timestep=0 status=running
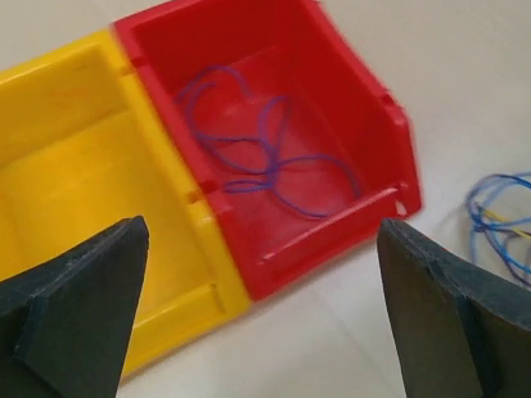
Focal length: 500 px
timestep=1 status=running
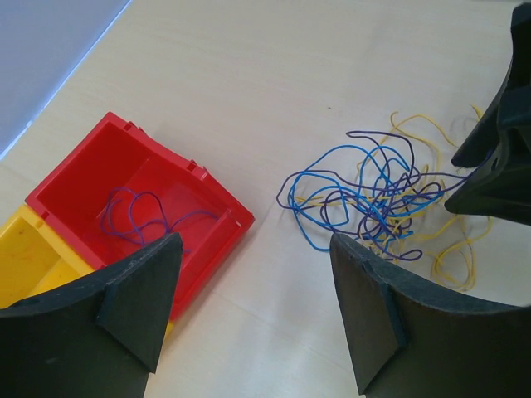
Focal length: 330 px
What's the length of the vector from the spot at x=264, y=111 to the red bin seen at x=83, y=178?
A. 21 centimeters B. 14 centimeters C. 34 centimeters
A
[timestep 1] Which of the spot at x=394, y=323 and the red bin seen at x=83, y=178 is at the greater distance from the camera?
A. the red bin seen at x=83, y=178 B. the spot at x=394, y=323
A
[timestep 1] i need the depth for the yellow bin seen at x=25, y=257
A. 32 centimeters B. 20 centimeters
A
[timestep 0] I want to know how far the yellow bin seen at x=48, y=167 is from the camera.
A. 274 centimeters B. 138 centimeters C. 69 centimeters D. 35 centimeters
D
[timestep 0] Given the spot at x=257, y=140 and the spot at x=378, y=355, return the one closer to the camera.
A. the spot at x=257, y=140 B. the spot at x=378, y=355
B
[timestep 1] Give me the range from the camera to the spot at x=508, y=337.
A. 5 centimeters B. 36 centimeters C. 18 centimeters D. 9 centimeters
A
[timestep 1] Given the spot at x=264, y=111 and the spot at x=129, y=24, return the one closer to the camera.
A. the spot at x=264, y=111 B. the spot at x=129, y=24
A
